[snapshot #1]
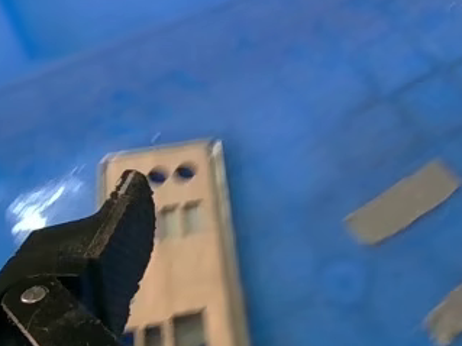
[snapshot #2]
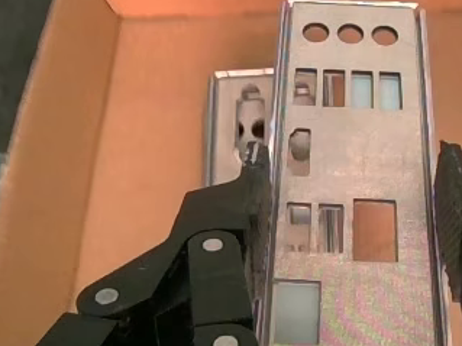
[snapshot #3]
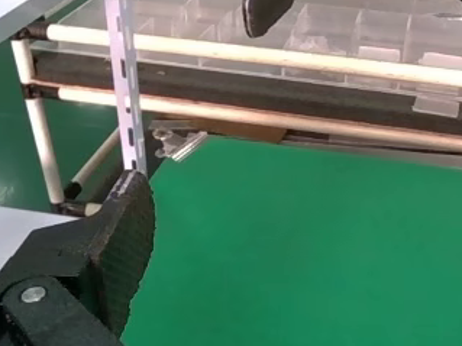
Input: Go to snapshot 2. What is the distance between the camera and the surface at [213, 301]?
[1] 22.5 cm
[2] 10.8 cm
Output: [2] 10.8 cm
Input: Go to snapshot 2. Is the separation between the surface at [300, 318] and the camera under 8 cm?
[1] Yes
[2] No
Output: [2] No
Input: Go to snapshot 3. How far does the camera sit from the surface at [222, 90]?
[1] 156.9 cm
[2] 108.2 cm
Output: [2] 108.2 cm
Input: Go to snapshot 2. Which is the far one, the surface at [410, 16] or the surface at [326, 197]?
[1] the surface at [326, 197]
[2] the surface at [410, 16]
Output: [2] the surface at [410, 16]
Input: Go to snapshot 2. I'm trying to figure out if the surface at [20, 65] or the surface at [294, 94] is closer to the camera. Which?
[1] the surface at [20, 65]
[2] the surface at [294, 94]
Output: [2] the surface at [294, 94]
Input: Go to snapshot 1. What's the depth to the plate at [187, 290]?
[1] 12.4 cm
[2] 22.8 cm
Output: [2] 22.8 cm
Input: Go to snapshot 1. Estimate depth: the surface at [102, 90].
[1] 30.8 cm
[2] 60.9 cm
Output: [1] 30.8 cm
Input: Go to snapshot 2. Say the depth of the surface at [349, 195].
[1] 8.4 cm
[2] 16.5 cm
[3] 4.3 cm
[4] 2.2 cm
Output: [2] 16.5 cm
